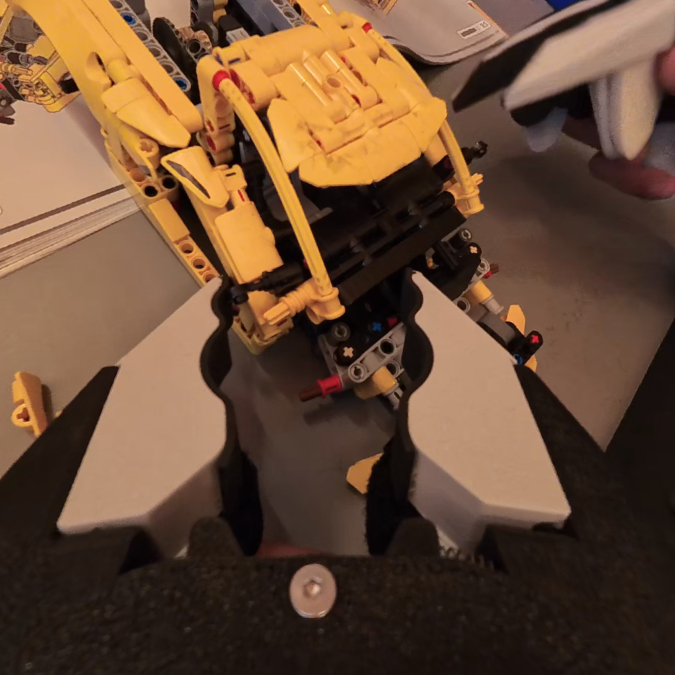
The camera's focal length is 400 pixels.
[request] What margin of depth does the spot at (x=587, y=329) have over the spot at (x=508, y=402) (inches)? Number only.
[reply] 6.1
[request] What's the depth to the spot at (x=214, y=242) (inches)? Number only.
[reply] 5.2
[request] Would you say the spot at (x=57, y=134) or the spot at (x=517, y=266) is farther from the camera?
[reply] spot at (x=517, y=266)
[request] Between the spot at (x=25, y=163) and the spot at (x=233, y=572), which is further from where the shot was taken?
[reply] spot at (x=25, y=163)
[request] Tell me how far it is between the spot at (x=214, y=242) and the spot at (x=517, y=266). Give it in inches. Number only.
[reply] 7.2
